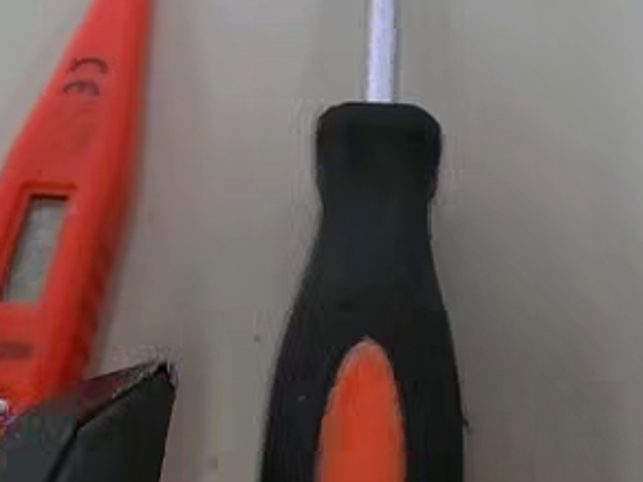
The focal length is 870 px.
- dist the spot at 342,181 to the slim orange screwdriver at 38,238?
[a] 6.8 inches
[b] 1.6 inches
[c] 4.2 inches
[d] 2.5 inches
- [b] 1.6 inches
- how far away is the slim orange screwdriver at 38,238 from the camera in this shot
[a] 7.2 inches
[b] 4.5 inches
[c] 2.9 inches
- [b] 4.5 inches
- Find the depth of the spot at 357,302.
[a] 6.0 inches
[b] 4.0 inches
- [b] 4.0 inches
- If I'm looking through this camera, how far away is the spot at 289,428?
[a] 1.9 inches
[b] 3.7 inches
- [b] 3.7 inches
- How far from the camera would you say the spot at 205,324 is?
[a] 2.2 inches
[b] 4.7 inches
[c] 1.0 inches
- [b] 4.7 inches
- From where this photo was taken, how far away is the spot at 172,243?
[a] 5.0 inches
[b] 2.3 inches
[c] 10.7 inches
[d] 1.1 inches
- [a] 5.0 inches
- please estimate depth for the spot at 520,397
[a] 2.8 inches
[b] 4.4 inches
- [b] 4.4 inches
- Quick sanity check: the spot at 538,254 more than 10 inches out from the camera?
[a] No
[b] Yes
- [a] No
